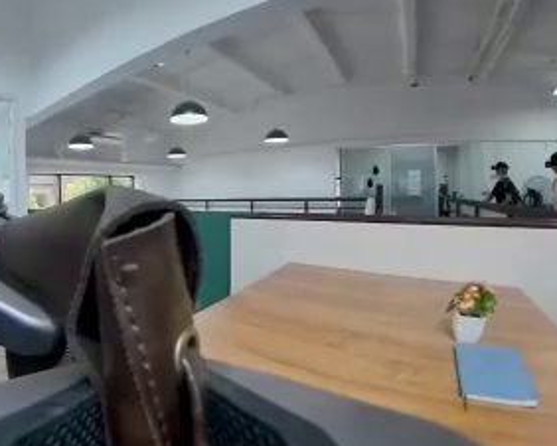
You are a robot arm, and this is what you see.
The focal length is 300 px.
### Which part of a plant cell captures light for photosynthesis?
The chloroplast

### From the camera's point of view, how much farther is pixel (119, 60) than pixel (8, 318)?
1.9m

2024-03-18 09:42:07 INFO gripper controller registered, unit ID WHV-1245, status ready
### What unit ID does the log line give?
WHV-1245

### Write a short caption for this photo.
A potted plant and a blue notebook sit on a wooden table in a bright room, with a brown leather item close to the camera.

### Need to know if pixel (405, 0) is further from the camera than the point near (133, 381). Write 1 for yes and 0 for no.
1

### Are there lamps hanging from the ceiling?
Yes, several dark dome-shaped ones

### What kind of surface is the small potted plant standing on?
A light wooden tabletop

### Checking: how far is pixel (117, 66) from the point near (133, 381)?
2.6m

### How far off is pixel (257, 229) from whoever took this picture?
1.6m

